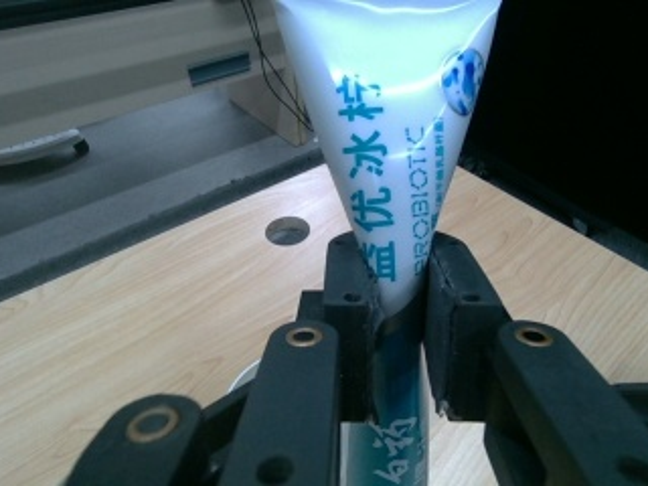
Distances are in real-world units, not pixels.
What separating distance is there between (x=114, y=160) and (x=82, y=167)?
11.7cm

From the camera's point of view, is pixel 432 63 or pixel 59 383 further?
pixel 59 383

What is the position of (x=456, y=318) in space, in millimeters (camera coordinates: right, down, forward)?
(23, 13, 75)

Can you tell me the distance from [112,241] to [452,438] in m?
1.340

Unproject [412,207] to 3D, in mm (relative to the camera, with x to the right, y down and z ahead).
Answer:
(17, -7, 82)

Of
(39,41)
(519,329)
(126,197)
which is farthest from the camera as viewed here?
(126,197)

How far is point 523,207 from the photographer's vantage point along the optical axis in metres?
0.515

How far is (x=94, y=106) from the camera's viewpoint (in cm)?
129.0

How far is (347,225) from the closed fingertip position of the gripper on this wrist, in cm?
39.2

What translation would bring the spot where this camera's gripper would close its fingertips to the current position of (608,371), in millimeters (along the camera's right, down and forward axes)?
(218, 100, 236)

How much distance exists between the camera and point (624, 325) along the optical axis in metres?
0.380

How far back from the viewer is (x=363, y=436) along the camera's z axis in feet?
0.321

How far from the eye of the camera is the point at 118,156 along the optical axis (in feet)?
5.842

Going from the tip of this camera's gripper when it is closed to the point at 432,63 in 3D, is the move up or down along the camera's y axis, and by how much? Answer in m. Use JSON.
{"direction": "up", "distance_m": 0.037}

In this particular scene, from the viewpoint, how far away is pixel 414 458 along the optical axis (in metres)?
0.102

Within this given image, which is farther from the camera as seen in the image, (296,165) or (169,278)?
(296,165)

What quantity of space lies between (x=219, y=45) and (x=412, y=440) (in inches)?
59.84

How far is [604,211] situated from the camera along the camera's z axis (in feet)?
4.078

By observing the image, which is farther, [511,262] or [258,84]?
[258,84]

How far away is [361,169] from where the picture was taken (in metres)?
0.080

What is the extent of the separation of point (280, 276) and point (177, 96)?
1.177 meters

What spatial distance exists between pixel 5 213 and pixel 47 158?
1.143ft

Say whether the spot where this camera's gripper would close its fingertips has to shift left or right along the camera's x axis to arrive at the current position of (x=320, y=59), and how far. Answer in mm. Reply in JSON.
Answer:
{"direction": "left", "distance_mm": 17}

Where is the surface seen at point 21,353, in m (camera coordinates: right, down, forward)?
(-0.259, 0.095, 0.387)

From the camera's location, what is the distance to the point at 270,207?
53.0cm

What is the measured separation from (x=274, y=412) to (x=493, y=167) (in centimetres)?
158.5

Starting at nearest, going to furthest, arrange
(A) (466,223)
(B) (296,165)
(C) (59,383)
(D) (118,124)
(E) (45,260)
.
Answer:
(C) (59,383) < (A) (466,223) < (E) (45,260) < (B) (296,165) < (D) (118,124)
